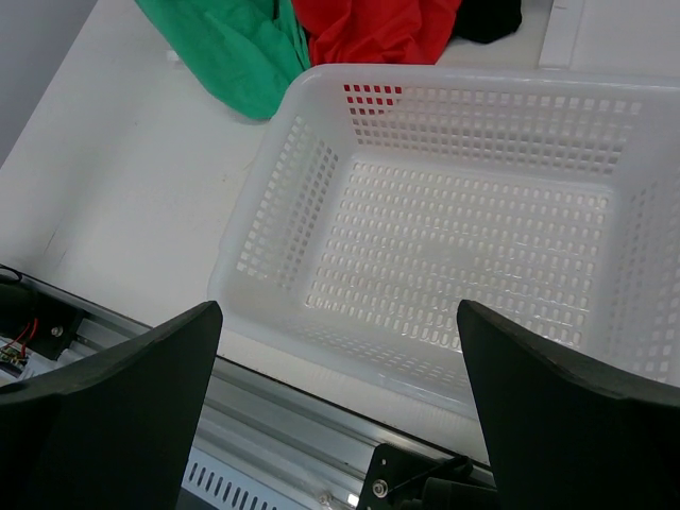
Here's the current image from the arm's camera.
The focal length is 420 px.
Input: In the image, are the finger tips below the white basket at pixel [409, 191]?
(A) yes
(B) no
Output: A
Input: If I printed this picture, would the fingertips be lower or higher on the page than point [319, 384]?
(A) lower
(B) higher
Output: B
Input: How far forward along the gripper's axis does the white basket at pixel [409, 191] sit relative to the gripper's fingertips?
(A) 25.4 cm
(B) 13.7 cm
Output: A
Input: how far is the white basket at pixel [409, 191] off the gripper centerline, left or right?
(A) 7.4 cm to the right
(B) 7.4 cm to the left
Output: A
